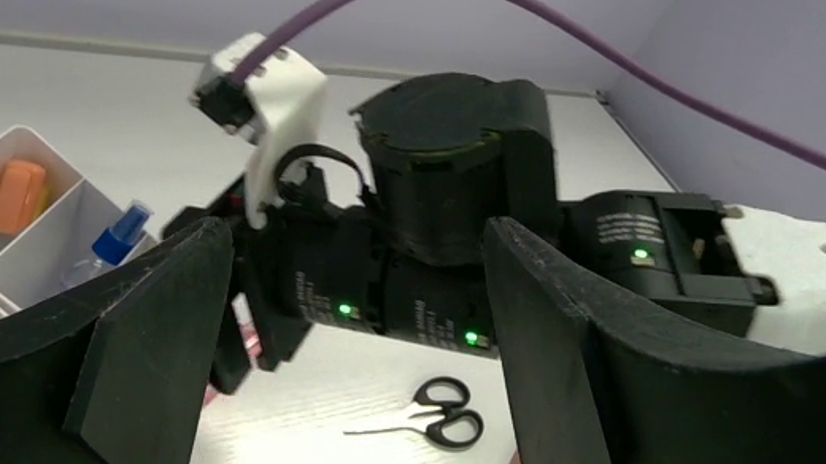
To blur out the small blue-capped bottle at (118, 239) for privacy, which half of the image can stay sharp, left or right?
Right.
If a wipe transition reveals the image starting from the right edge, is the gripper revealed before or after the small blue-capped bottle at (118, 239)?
Before.
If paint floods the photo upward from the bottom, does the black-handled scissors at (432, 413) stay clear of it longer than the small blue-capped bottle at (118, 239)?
No.
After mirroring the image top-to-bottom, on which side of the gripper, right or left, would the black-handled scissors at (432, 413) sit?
Right.
